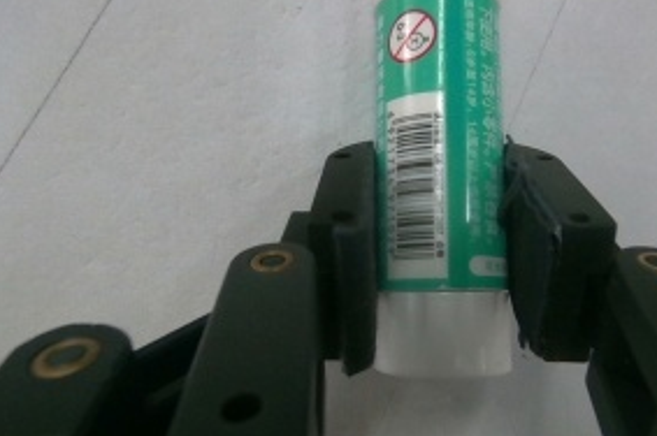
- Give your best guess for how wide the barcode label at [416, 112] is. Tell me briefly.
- Maybe 1.0 cm.
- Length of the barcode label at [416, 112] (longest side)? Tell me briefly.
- About 3.2 cm.
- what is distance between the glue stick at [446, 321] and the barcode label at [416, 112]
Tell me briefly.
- Approximately 3.7 cm.
